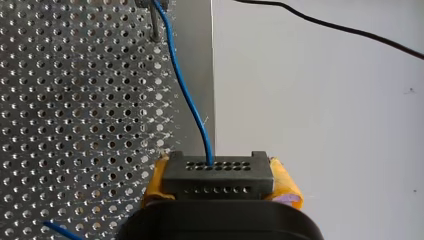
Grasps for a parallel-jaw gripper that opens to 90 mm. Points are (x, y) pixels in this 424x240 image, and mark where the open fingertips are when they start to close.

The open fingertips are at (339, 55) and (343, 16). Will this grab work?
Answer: Yes

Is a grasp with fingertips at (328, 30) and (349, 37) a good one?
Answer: No

